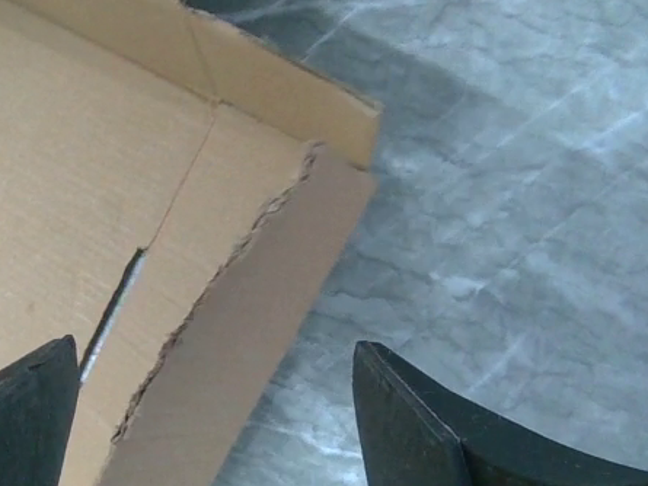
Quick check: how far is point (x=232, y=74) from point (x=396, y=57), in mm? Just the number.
59
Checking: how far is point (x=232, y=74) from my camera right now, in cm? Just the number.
19.6
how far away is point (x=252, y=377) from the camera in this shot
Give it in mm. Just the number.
207
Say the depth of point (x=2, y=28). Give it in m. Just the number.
0.237
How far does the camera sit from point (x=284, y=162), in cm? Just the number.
22.4
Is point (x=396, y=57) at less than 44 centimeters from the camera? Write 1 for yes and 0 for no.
1
